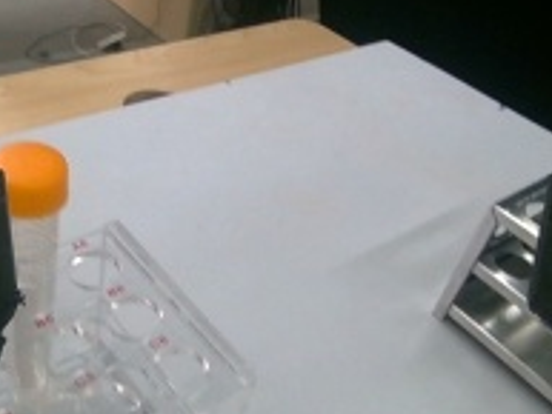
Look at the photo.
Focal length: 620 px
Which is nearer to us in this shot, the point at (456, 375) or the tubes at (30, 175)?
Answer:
The nearer one is the tubes at (30, 175).
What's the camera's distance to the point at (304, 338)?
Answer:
About 29.3 centimeters.
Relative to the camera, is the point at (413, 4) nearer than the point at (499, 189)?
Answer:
No
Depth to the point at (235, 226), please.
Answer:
34.4 centimeters.
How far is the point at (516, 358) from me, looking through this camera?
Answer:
It's about 29.6 centimeters away.
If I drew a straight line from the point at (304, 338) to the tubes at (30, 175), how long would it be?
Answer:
I'd say 17.2 centimeters.
